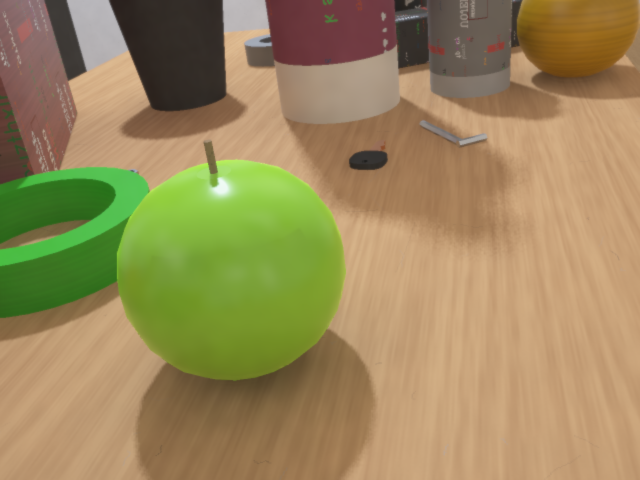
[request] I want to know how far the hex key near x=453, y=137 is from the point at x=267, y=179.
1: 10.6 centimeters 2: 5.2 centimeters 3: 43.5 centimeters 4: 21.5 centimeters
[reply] 4
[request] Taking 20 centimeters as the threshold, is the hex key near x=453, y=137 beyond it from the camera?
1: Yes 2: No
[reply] 1
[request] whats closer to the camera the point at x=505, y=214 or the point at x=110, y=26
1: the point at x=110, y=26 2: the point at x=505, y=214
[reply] 2
